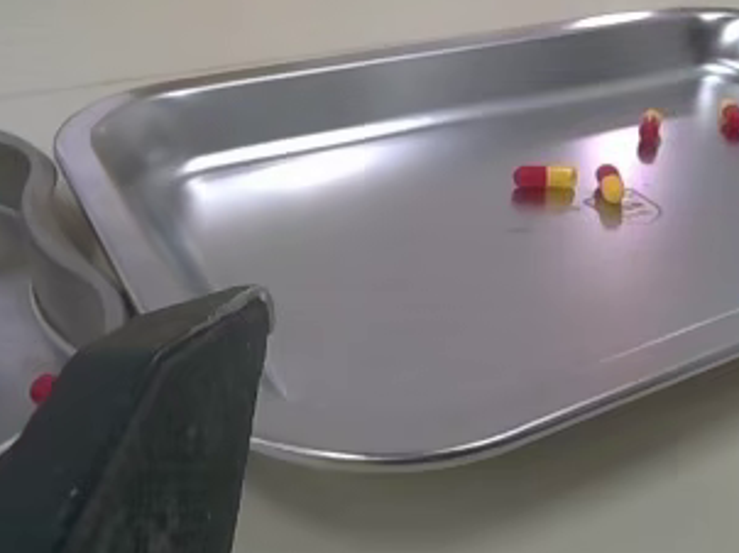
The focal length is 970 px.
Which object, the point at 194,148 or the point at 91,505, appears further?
the point at 194,148

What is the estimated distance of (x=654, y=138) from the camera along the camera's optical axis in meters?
0.330

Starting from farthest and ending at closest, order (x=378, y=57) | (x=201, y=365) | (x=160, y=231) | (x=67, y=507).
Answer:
1. (x=378, y=57)
2. (x=160, y=231)
3. (x=201, y=365)
4. (x=67, y=507)

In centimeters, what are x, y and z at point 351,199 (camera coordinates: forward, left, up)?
(29.5, 0.4, 2.3)

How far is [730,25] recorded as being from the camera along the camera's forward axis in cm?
38.7

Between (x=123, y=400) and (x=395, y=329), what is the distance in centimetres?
16.2

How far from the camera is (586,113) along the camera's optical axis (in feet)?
1.158

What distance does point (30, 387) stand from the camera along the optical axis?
0.697 ft

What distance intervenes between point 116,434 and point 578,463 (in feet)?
0.439

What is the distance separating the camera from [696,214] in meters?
0.282

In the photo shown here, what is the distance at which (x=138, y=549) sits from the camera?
71mm

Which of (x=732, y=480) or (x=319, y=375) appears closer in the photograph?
(x=732, y=480)

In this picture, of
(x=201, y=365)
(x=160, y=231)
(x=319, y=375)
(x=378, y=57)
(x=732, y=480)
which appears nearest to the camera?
(x=201, y=365)

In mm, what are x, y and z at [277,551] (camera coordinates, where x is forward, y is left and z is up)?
(173, 15, -47)

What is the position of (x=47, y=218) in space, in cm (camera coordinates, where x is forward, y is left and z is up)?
(23.8, 7.3, 1.4)

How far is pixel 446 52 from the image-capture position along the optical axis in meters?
0.345

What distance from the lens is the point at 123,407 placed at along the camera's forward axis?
72 mm

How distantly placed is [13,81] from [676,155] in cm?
25.0

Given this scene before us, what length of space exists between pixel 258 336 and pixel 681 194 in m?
0.224

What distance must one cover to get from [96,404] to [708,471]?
14.4cm

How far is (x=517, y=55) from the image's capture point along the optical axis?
357 millimetres

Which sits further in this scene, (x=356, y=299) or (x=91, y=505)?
(x=356, y=299)

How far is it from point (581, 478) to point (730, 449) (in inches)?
1.29
